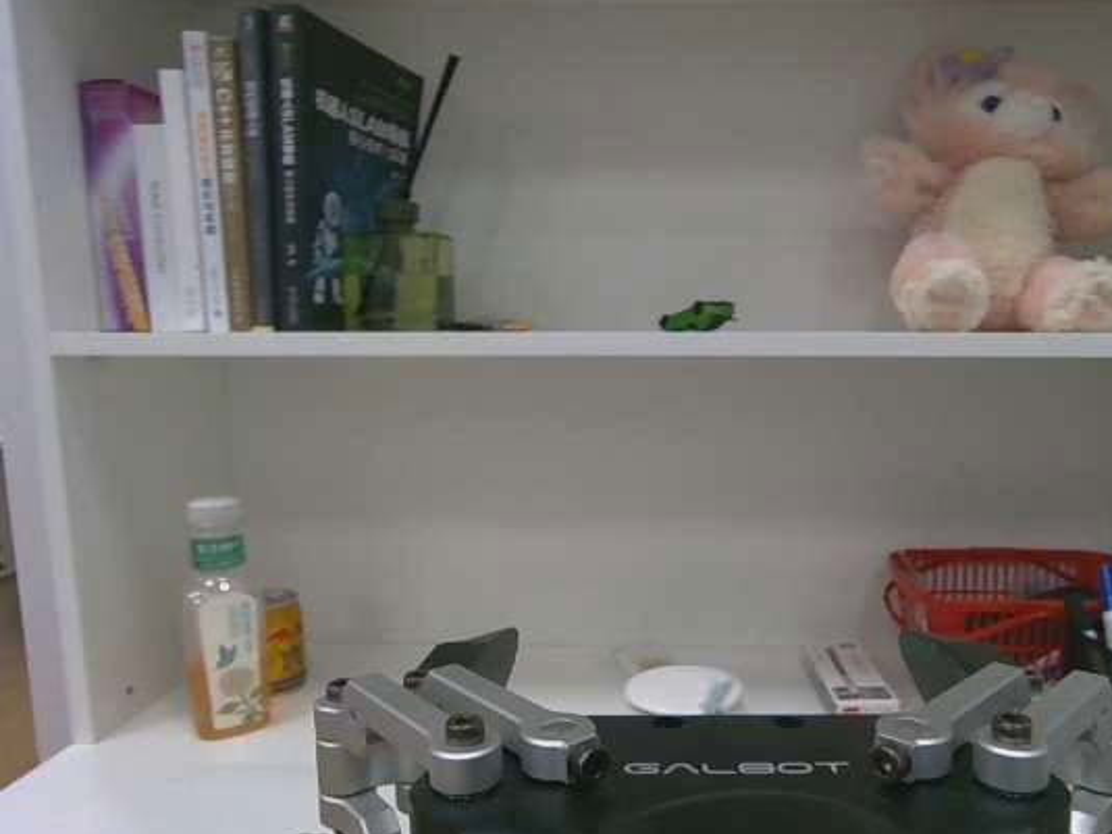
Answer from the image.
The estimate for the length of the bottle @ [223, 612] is 20.8 cm.
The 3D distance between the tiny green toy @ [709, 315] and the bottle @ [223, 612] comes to 49.5 cm.
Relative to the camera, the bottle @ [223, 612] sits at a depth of 68.9 cm.
